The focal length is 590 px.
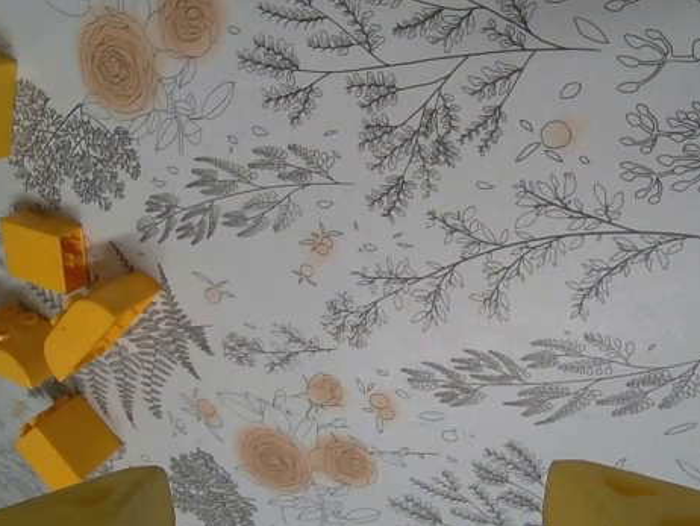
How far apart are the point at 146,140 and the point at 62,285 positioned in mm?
88

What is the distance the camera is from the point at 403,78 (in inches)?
7.74

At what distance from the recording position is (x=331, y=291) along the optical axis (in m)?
0.241

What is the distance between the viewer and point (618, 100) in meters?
0.174

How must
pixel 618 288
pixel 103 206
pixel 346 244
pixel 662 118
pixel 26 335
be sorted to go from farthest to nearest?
pixel 26 335, pixel 103 206, pixel 346 244, pixel 618 288, pixel 662 118

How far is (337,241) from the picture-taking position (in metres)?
0.231

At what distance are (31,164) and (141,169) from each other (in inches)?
2.67

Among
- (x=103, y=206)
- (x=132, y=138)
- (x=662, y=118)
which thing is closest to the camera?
(x=662, y=118)

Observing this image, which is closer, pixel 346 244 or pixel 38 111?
pixel 346 244

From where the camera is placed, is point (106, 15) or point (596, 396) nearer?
point (596, 396)

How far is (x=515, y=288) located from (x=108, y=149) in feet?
0.597

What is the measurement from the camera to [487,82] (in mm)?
187

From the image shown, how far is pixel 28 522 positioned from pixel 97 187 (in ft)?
0.729

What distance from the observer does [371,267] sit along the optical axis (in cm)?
22.9

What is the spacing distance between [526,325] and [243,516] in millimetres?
199

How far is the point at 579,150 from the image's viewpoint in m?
0.183

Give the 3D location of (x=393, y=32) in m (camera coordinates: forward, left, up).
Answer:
(0.192, -0.014, 0.075)

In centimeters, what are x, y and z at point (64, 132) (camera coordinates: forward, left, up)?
(26.6, 12.9, 5.9)

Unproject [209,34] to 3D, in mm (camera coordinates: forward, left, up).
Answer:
(218, 52, 85)

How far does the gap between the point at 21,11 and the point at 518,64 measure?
208 mm

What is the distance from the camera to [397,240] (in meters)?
0.220

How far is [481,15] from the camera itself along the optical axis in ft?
0.590

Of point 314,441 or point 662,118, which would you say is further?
point 314,441
